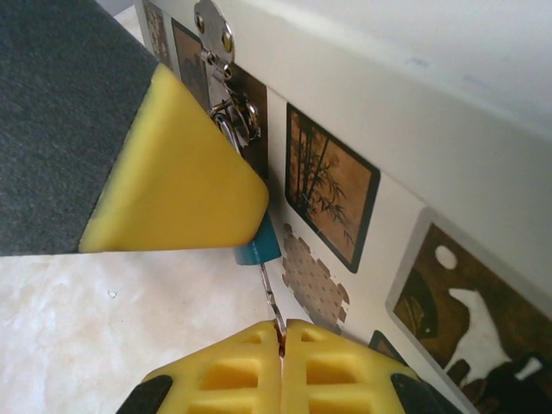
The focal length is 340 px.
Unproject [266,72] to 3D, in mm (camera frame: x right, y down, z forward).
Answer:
(-2, -30, 73)

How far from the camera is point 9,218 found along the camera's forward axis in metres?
0.052

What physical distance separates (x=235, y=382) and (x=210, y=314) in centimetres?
10.0

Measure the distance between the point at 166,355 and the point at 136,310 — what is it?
34 mm

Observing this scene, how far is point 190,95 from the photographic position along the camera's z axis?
6.2 centimetres

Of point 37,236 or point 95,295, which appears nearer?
point 37,236

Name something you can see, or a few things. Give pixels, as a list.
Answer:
- box (448, 129)

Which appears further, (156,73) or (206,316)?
(206,316)

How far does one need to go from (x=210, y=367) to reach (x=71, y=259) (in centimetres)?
19.0

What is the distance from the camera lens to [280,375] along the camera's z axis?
0.065 meters

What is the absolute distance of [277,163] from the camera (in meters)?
0.085

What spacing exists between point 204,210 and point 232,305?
0.363 ft

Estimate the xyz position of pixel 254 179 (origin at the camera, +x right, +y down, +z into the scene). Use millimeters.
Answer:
(-5, -7, 79)

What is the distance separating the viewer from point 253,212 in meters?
0.080

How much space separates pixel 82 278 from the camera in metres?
0.205

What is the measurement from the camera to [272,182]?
91 mm

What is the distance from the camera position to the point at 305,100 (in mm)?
64

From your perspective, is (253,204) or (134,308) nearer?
(253,204)
